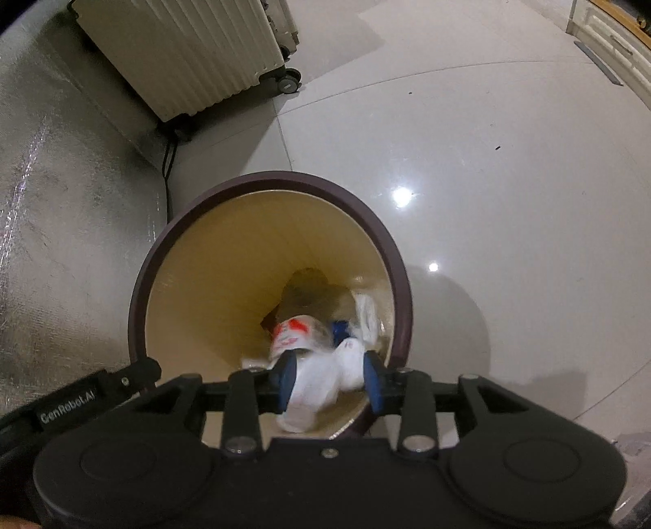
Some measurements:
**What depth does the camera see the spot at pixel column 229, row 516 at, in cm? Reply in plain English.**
The range from the camera to the spot at pixel column 229, row 516 is 3.7 cm.

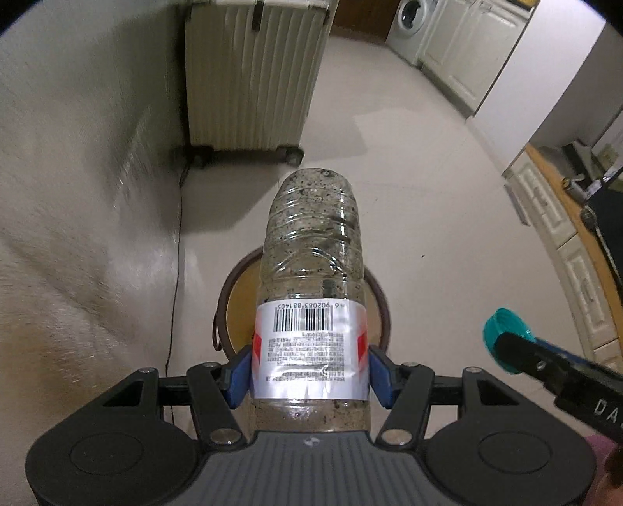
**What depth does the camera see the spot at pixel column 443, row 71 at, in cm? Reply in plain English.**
The range from the camera to the spot at pixel column 443, row 71 is 150.0 cm.

